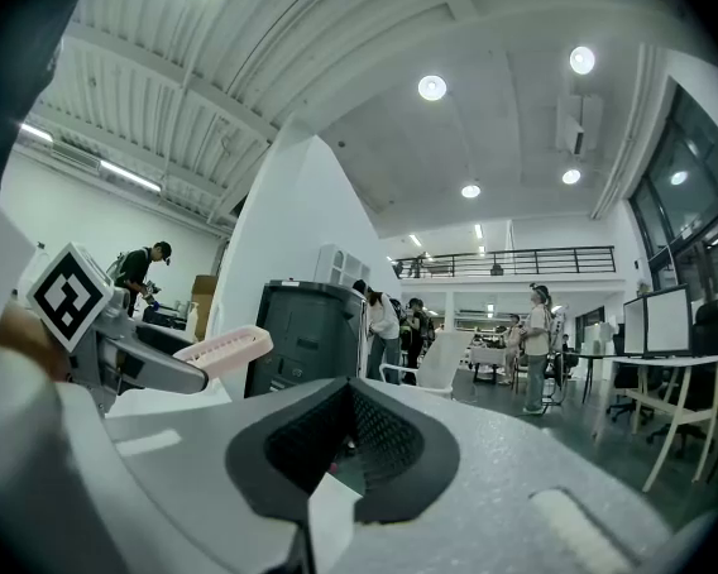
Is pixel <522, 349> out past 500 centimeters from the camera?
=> Nope.
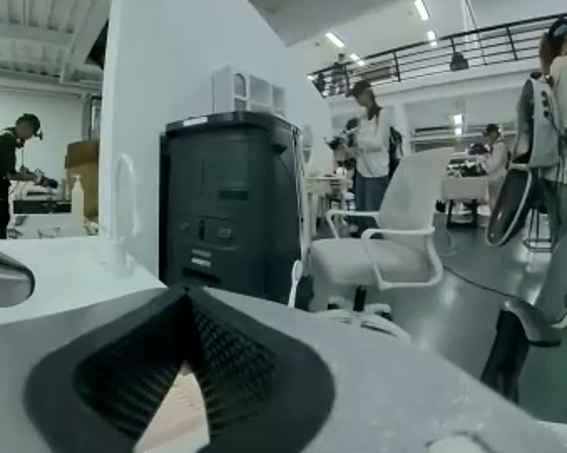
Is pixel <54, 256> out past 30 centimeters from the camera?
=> Yep.
